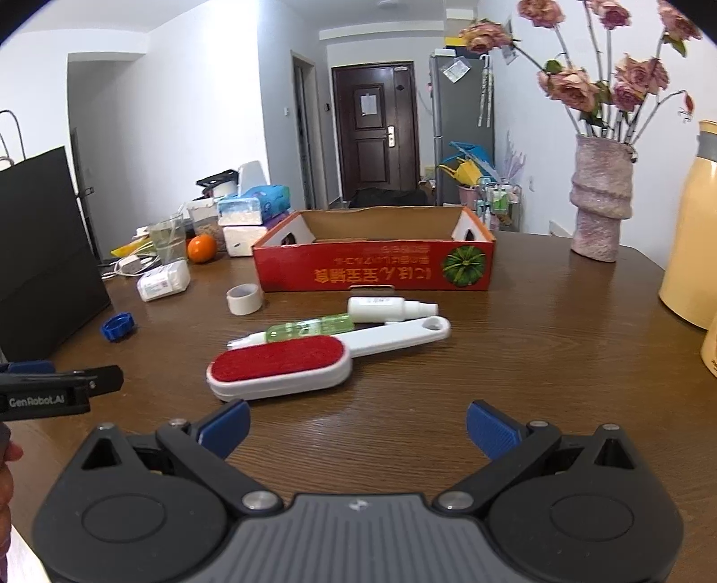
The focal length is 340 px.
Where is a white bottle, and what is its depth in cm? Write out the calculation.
Position in the image: (364, 310)
Endpoints: (347, 310), (438, 310)
Apparent size = 438 − 347 = 91 px
Physical size ≈ 9.9 cm
Distance = focal length × physical size / apparent size = 340 × 9.9 / 91 = 37.0 cm
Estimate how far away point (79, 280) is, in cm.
43.0
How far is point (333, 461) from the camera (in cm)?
22.3
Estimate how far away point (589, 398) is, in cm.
24.3
